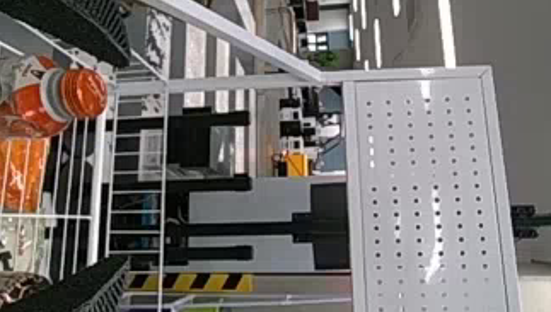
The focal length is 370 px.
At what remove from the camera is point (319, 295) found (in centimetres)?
196.6

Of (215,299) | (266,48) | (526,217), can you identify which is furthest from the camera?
(215,299)

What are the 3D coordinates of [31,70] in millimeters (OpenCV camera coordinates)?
(-185, -65, 280)

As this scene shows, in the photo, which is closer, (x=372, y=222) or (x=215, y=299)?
(x=372, y=222)

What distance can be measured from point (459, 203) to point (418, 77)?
6.67 inches

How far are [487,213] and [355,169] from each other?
16.6 centimetres

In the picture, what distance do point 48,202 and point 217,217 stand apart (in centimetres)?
162.9

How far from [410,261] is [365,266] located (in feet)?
0.18

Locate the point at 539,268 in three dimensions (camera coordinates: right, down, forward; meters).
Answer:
(1.507, 0.643, 2.065)

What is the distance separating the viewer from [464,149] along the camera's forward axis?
458 millimetres

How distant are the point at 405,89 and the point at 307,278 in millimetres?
1737

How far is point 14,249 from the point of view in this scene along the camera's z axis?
49.6 cm

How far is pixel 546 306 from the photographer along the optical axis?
6.068 feet

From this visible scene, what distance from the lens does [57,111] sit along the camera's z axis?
0.28m

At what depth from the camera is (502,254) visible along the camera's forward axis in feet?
1.43

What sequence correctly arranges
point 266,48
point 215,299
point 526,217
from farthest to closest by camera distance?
point 215,299 → point 526,217 → point 266,48

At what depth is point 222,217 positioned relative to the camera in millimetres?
2158

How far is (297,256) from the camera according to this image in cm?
201.7

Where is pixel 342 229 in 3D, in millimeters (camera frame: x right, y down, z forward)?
(242, 267, 1340)

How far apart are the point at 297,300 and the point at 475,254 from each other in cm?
152.1

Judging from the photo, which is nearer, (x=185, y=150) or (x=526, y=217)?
(x=526, y=217)

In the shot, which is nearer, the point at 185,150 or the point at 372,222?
the point at 372,222

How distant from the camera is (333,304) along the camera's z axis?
195.6 cm
